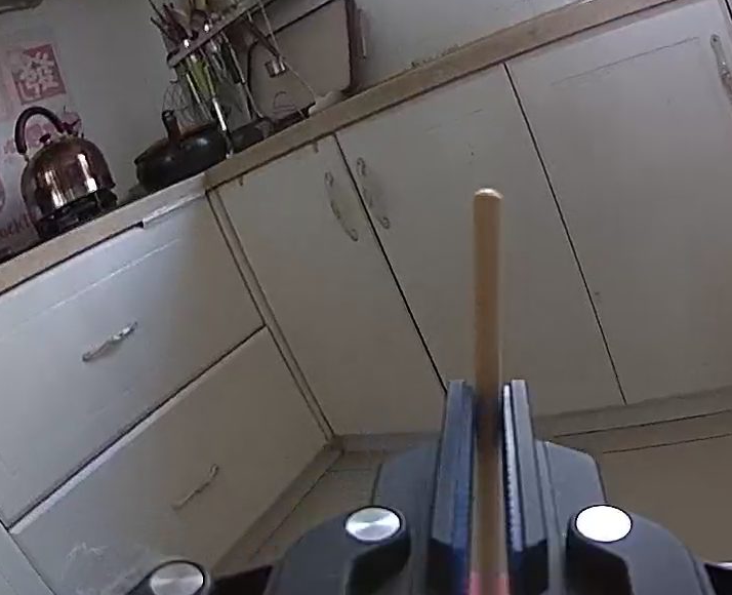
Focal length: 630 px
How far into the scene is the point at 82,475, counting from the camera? 105.3 cm.
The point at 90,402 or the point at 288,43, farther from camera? The point at 288,43.
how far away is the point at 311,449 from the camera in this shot 153.5 cm.
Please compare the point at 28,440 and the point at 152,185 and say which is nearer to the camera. The point at 28,440.
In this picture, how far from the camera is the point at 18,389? 99.0 cm.
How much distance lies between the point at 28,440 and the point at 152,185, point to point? 80.1 cm.
